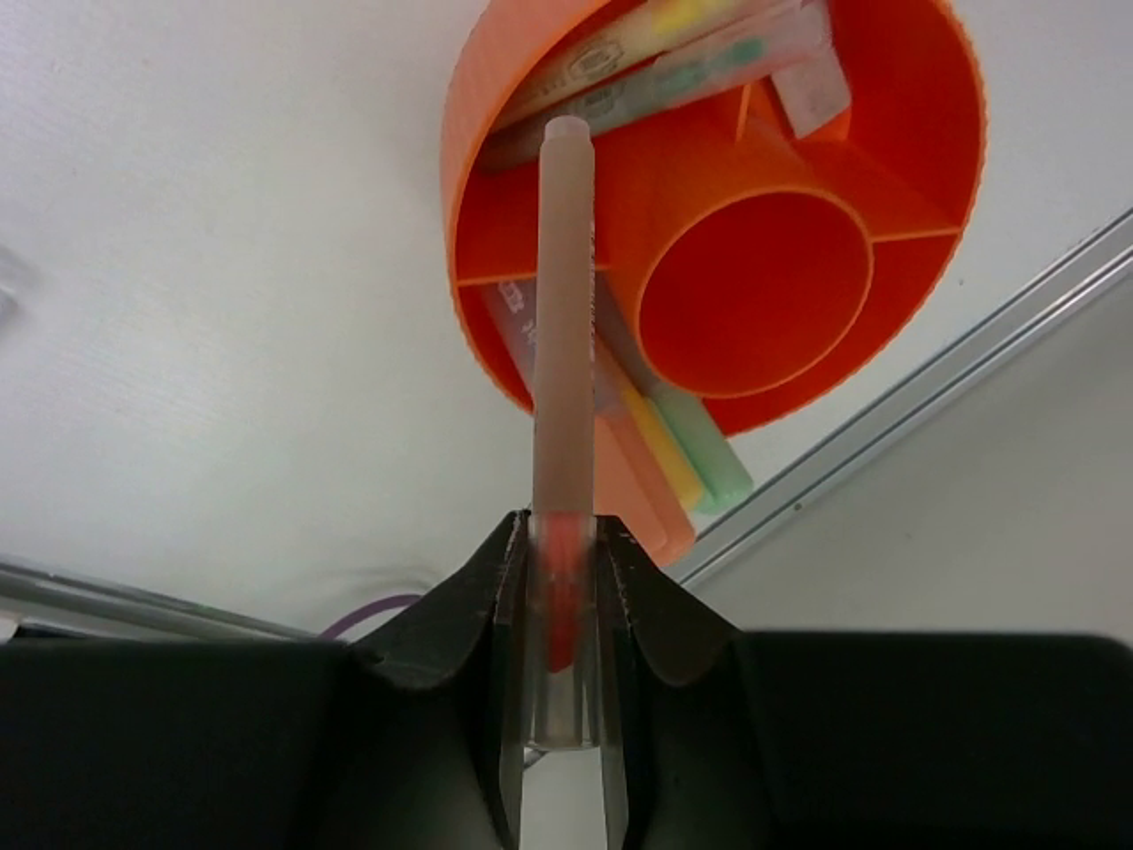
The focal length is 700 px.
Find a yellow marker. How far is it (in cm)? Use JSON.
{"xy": [675, 464], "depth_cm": 20.2}
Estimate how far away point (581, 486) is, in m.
0.13
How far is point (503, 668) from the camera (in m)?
0.08
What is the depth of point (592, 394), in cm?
13.3
